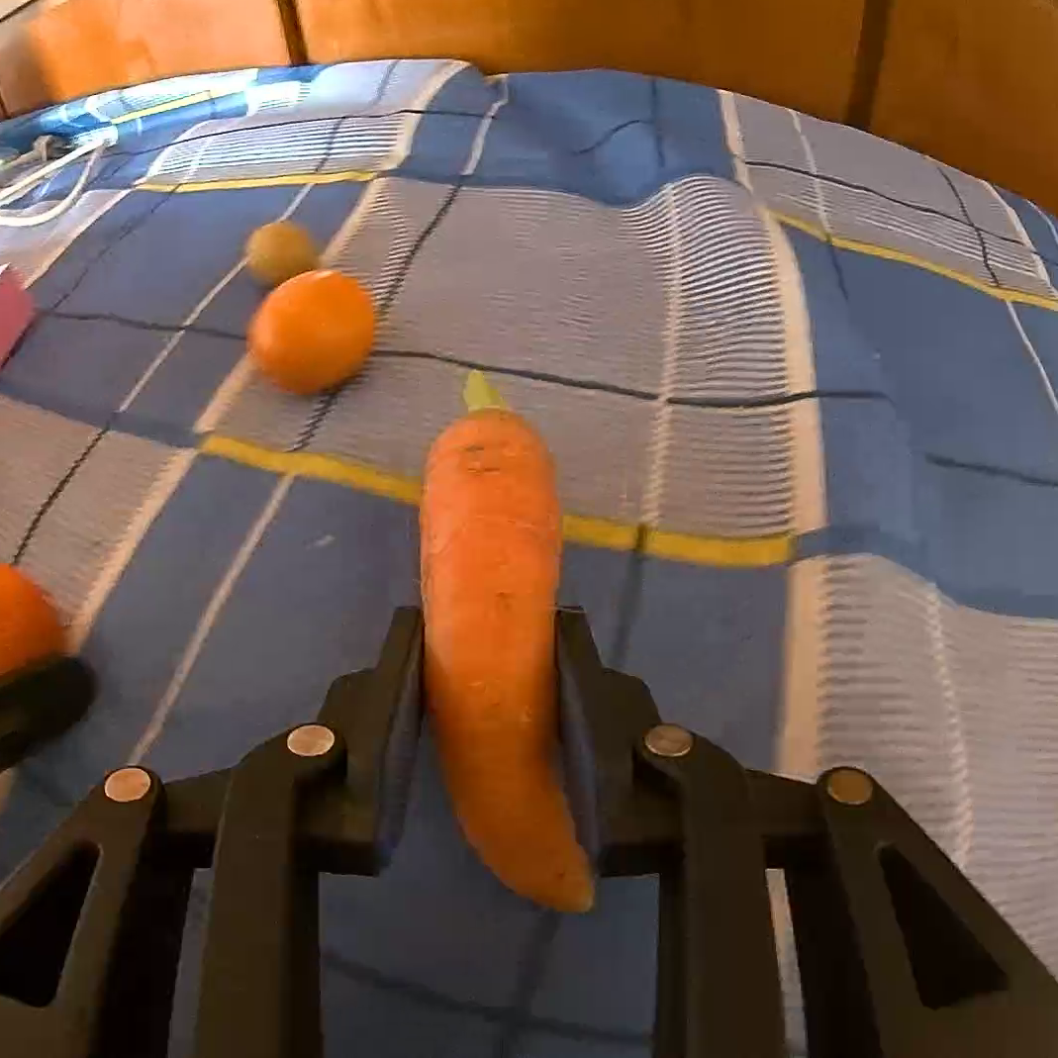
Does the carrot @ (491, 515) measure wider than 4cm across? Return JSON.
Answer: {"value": false}
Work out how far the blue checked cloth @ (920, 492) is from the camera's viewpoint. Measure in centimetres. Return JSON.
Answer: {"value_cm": 14.0}
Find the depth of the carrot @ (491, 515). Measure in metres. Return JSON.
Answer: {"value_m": 0.116}
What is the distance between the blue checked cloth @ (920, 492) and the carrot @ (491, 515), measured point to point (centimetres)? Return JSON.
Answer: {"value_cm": 12.5}
